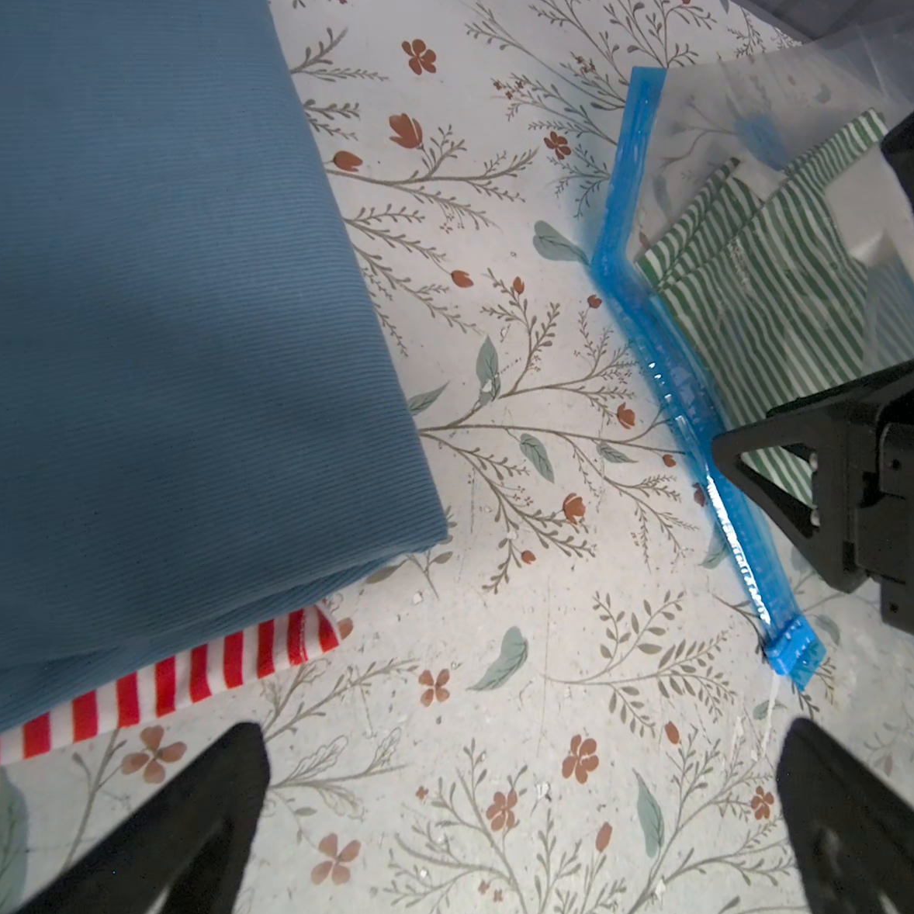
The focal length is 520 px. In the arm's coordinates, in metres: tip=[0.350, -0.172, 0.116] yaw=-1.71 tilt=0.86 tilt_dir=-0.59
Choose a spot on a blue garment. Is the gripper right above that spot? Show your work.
Blue garment: at (98, 454)
Where the gripper would land: (389, 684)
Gap right in the image: about -0.083 m
Gap up in the image: about 0.056 m
Image right, in the arm's axes = (cos(yaw), sin(yaw)) = (cos(-1.71), sin(-1.71)) = (-0.139, -0.990)
Image up, in the arm's axes = (-sin(yaw), cos(yaw)) = (0.990, -0.139)
Move = gap right * image right + gap up * image up = -0.083 * (-0.139, -0.990) + 0.056 * (0.990, -0.139) = (0.067, 0.074) m
Goal = tip + move = (0.350, -0.172) + (0.067, 0.074) = (0.417, -0.098) m
Distance to move = sqrt(0.067^2 + 0.074^2) = 0.100 m
Lined up (within 0.02 m)? 0.100 >= 0.02, so no
